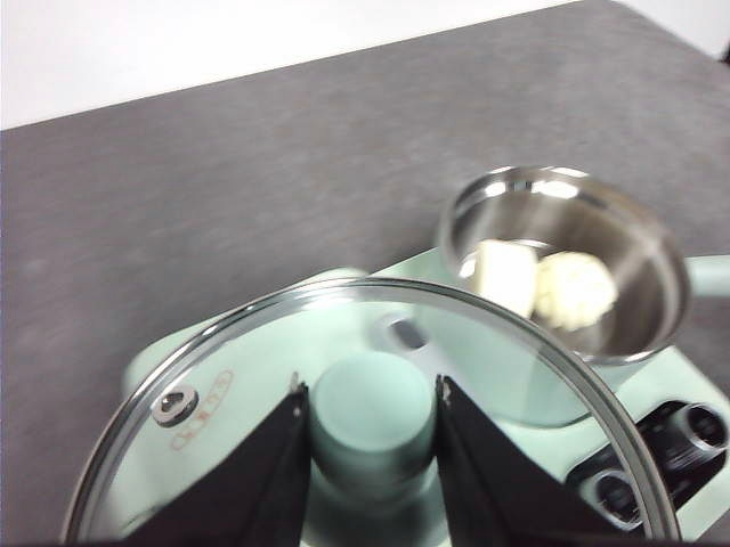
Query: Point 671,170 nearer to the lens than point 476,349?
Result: no
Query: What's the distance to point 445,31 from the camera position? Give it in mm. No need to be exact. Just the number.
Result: 776
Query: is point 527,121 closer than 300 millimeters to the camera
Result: no
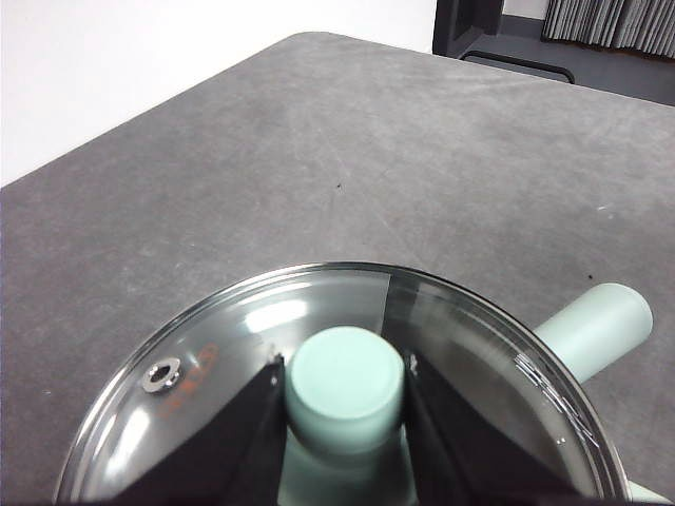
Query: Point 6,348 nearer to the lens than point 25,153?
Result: yes
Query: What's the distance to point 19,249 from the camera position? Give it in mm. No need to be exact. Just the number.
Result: 415
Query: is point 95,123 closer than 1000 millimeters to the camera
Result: yes
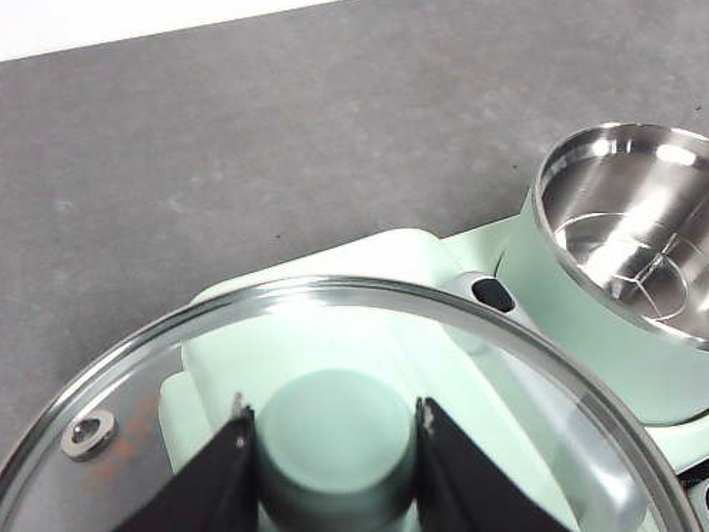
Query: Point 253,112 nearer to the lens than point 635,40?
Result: yes
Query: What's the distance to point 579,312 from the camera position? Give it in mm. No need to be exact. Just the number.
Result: 328
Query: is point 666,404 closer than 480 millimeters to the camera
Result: yes
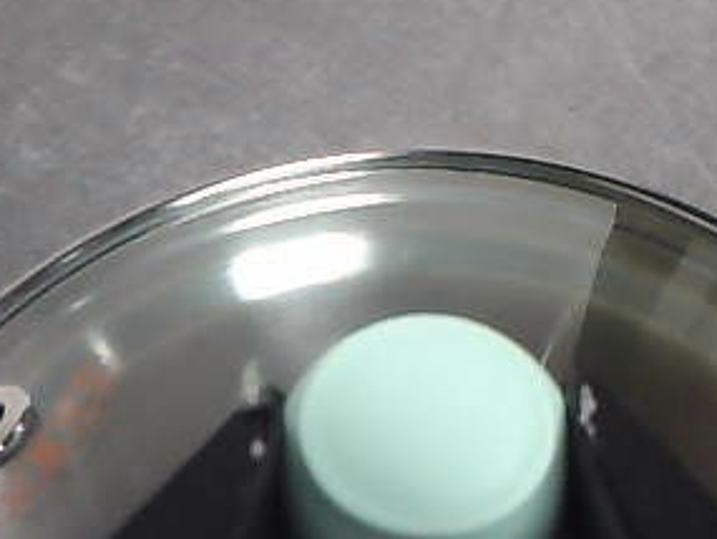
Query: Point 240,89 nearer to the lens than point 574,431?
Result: no
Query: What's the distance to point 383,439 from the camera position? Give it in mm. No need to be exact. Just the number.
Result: 104
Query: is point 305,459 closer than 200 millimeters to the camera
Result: yes
